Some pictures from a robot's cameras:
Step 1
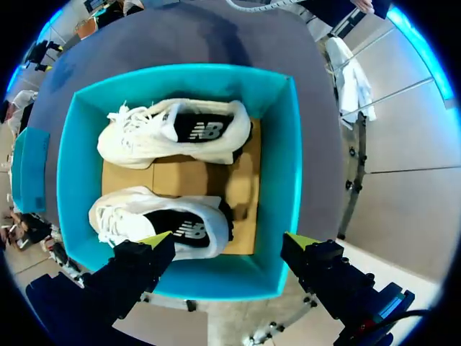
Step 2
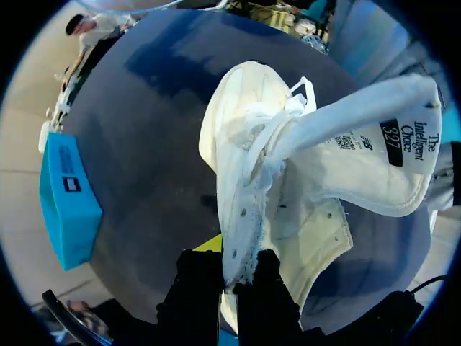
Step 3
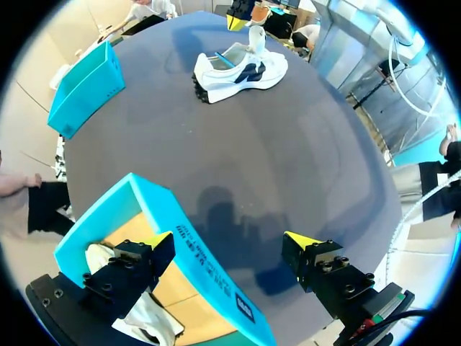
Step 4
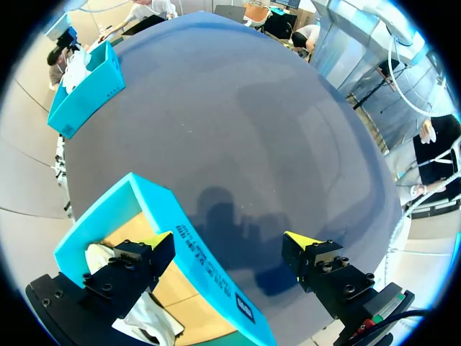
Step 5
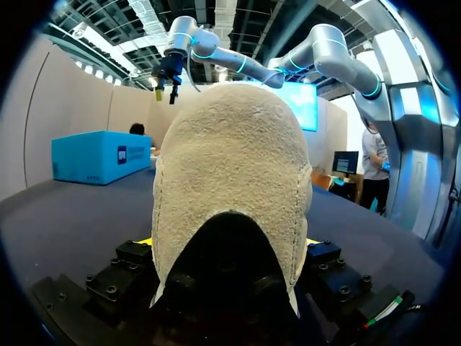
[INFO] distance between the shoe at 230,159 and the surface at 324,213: 27 centimetres.
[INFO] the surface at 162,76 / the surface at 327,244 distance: 57 centimetres.
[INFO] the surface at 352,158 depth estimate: 177 centimetres.
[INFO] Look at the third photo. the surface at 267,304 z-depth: 24 centimetres.
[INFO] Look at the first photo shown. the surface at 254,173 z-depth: 29 centimetres.
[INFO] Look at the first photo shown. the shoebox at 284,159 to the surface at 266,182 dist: 8 centimetres.
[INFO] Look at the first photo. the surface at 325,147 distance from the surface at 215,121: 27 centimetres.
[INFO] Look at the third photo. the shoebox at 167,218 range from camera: 19 centimetres.
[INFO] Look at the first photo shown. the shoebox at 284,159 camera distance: 19 centimetres.
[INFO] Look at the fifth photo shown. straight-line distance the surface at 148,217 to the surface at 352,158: 259 centimetres.
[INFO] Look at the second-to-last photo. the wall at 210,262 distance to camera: 22 centimetres.
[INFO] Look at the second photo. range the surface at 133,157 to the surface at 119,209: 13 centimetres.
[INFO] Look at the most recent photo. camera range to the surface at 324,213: 24 centimetres.
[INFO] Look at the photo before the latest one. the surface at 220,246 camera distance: 27 centimetres.
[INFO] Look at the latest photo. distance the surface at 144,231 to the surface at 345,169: 268 centimetres.
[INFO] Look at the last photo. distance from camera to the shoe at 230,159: 5 centimetres.
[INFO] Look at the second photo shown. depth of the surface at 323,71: 21 centimetres.
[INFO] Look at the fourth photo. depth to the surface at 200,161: 31 centimetres.
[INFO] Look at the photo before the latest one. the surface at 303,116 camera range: 35 centimetres.
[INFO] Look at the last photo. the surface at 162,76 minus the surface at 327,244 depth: 33 centimetres.
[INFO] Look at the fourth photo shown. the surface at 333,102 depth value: 38 centimetres.
